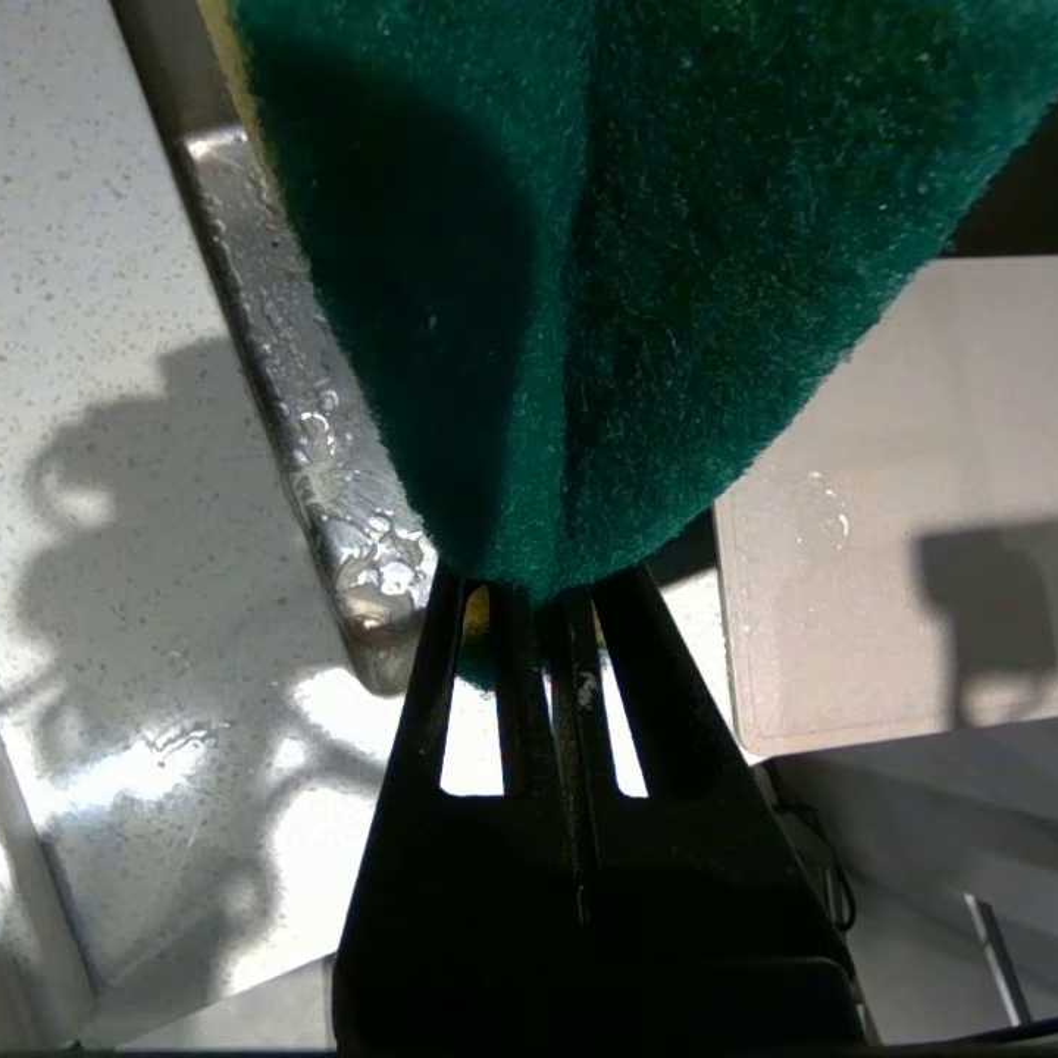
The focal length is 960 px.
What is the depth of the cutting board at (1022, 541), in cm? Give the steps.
Actual span ≈ 21.8 cm
Edges: (983, 259), (1047, 717)
Span in pixels = √((1047 - 983)² + (717 - 259)²) = 462 px
Depth = focal length · actual span / span in pixels = 960 · 21.8 / 462 = 45.3 cm
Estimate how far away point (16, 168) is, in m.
0.408
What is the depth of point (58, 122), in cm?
41.1
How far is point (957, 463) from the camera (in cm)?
43.8
